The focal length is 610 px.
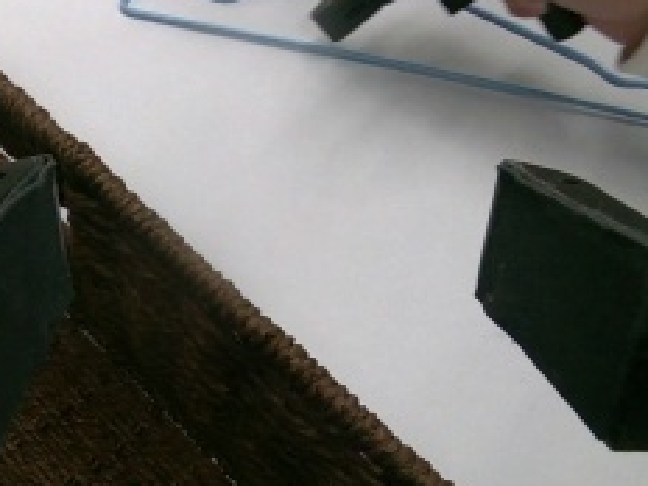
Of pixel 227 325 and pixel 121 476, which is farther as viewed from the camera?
pixel 121 476

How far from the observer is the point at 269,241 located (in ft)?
0.969

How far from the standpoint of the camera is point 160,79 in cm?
34.7

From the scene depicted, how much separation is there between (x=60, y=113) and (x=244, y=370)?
0.232 m

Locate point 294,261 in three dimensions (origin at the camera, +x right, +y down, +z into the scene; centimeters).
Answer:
(-1.5, 0.9, 29.2)

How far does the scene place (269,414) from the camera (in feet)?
0.494

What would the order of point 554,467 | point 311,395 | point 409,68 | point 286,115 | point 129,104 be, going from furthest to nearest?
point 409,68 → point 286,115 → point 129,104 → point 554,467 → point 311,395

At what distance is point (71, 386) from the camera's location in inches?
8.96

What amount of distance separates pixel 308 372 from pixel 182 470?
0.382 ft

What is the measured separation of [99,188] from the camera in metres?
0.151

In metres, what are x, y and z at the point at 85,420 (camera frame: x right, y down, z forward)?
(-0.092, 0.069, 0.221)

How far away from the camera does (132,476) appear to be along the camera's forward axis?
0.703 ft

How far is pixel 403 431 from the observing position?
0.254m

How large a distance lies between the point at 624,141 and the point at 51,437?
366 millimetres

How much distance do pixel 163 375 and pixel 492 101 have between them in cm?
28.6

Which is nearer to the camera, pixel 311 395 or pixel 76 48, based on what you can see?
pixel 311 395

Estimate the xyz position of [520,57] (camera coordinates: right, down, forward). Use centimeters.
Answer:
(13.1, -12.6, 43.4)

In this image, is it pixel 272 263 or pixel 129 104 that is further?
pixel 129 104

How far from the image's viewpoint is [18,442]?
21.0 cm

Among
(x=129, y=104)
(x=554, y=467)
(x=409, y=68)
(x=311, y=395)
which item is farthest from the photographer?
(x=409, y=68)

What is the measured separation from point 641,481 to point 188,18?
34.9 centimetres

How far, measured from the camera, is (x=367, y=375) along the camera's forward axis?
0.265 meters

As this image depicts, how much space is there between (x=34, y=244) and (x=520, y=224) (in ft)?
0.260
